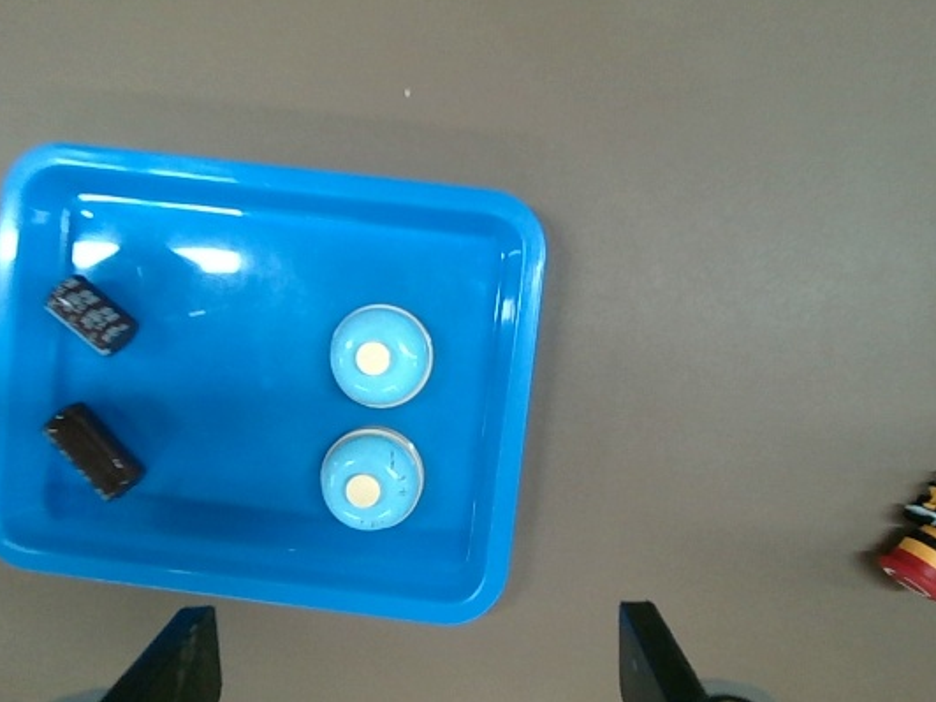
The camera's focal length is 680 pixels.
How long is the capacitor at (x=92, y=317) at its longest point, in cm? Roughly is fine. 5 cm
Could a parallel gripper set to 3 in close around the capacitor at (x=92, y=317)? Yes
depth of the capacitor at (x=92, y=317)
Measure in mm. 410 mm
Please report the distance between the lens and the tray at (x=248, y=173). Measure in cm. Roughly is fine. 40 cm
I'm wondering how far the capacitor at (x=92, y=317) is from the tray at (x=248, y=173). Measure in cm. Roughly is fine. 13 cm
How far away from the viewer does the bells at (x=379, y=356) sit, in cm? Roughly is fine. 39 cm
